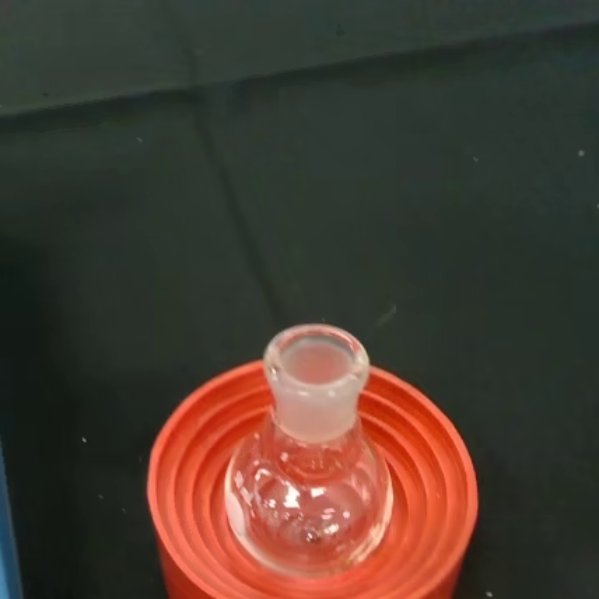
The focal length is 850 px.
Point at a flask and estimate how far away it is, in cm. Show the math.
Position in the image: (314, 469)
Opposite edges: (307, 325), (307, 577)
Span in pixels = 577 − 325 = 252 px
Physical span ≈ 7.1 cm
Distance = focal length × physical span ÷ span in pixels = 850 × 7.1 ÷ 252 = 23.9 cm
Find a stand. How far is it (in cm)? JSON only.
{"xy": [191, 561], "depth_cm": 23.3}
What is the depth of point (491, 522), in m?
0.287
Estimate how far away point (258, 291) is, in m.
0.371
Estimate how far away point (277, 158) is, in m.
0.440
